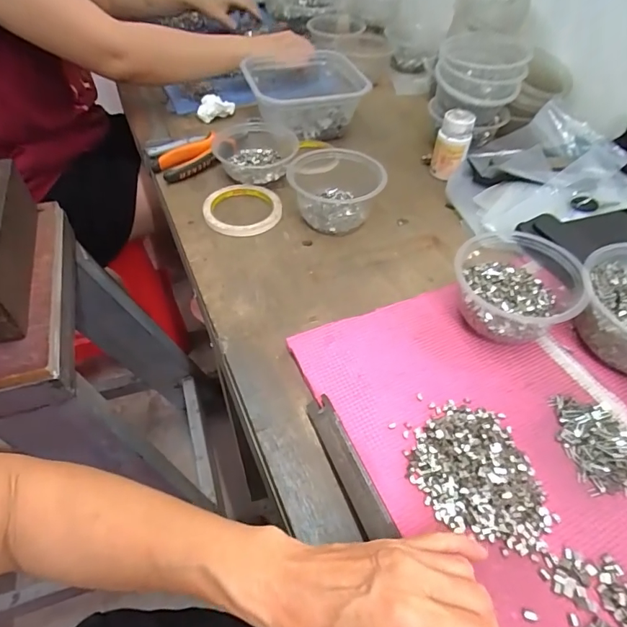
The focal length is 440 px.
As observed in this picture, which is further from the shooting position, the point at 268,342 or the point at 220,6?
the point at 220,6

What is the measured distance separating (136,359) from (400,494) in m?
0.741

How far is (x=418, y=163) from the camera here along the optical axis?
2.114 feet

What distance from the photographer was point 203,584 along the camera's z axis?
25.9 cm

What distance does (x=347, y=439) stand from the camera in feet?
1.148

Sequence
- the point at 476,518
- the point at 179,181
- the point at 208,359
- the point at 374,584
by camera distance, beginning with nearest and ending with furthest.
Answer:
1. the point at 374,584
2. the point at 476,518
3. the point at 179,181
4. the point at 208,359

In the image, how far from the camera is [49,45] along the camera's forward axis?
0.638m

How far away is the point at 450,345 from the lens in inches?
16.69

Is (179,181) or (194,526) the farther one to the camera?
(179,181)

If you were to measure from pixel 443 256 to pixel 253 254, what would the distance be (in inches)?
8.79

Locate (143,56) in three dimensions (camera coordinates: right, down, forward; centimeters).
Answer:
(-24.4, -36.9, 63.6)

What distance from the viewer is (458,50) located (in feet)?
2.023

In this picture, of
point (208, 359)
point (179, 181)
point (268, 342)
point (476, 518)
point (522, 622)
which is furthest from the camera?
point (208, 359)

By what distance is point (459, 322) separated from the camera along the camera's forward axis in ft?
1.459

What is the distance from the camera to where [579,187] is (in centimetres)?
58.7

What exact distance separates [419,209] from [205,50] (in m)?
0.429

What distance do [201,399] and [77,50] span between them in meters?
0.792

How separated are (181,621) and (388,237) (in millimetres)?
477

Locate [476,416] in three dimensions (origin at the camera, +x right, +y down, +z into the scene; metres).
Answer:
(0.135, 0.085, 0.365)

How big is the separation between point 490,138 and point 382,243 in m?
0.265

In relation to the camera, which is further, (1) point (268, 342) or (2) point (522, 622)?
(1) point (268, 342)

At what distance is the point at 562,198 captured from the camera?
22.81 inches

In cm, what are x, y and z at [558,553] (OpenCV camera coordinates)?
(16.9, 16.5, 30.4)
